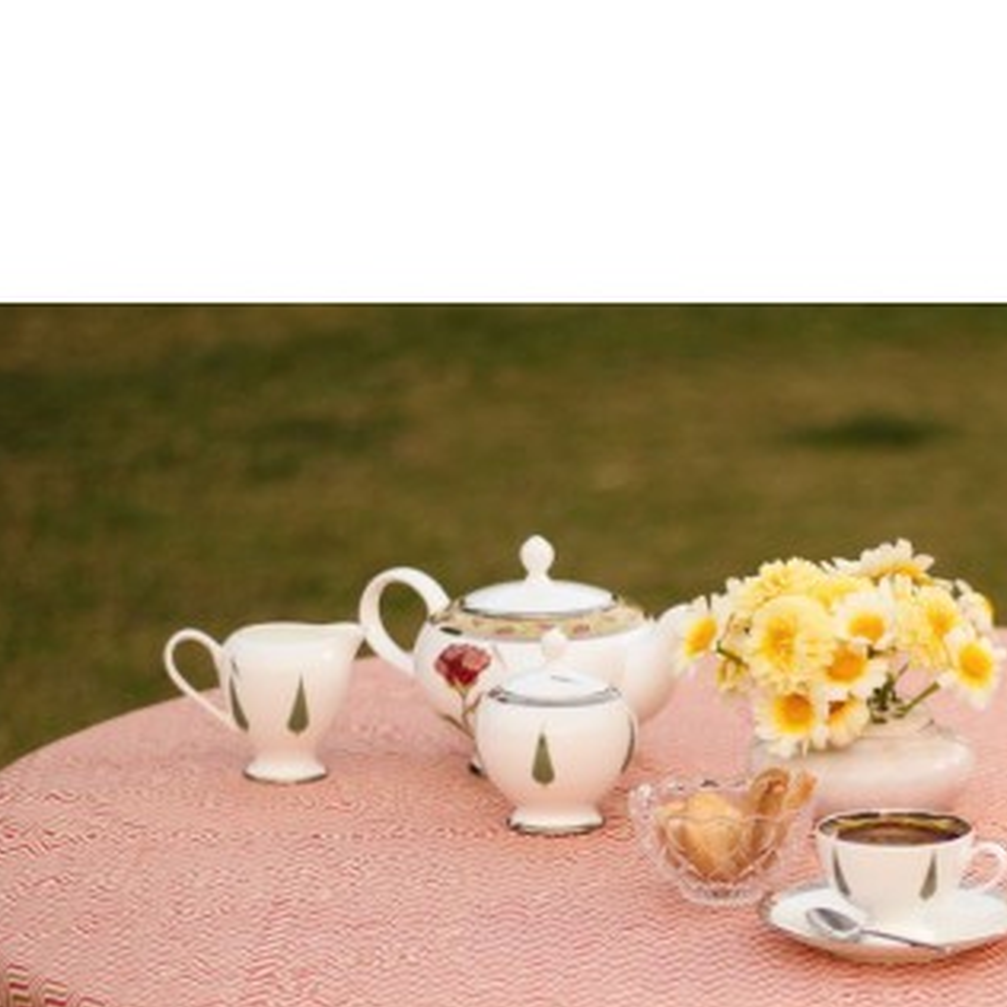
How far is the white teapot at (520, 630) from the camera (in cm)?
313.9
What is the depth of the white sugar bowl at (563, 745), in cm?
294.3
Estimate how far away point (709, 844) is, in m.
2.721
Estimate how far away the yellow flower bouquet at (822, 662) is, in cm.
285.7
